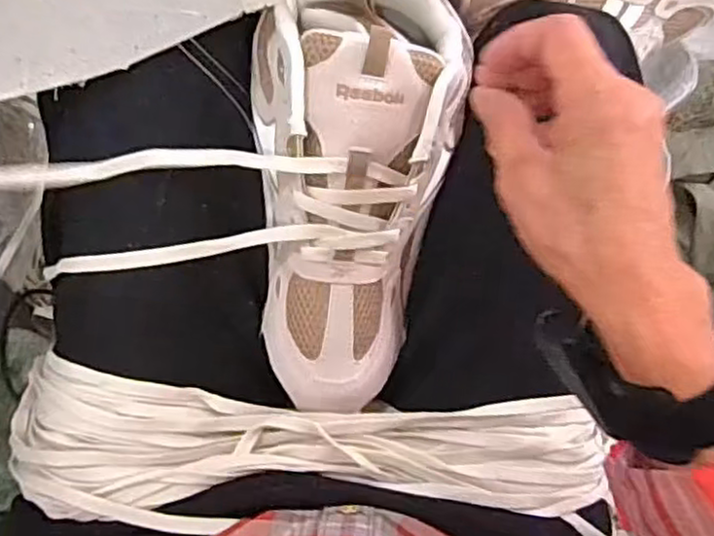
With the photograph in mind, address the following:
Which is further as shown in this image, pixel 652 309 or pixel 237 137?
pixel 237 137

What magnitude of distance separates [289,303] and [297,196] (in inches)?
2.38

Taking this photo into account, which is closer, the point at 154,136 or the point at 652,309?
the point at 652,309

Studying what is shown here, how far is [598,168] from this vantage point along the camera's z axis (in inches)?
10.00

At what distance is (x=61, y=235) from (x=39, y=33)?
0.110 meters

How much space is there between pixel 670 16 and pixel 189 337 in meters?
0.451

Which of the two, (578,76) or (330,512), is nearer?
(578,76)

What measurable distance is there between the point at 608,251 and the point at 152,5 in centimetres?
25.7

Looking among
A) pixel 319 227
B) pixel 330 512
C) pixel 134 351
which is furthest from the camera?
pixel 134 351

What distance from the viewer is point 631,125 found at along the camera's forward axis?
0.254 metres

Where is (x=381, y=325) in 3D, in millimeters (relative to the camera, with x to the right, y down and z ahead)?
(14, 33, 399)

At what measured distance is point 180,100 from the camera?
0.373 meters

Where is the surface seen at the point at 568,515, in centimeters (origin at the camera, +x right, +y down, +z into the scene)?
(12.0, 14.0, 39.2)

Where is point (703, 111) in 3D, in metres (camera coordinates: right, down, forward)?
(0.379, -0.171, 0.762)

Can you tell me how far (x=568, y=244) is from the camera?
10.31 inches

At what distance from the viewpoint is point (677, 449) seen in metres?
0.269

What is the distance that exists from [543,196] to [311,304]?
0.155 m

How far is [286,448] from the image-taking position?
38.5 cm

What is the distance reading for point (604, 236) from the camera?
256 mm

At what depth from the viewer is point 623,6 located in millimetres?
535

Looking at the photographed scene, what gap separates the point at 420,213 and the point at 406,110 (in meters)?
0.065

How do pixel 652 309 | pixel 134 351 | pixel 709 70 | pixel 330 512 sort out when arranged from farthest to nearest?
pixel 709 70 → pixel 134 351 → pixel 330 512 → pixel 652 309

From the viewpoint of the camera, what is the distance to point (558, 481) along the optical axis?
0.395 m
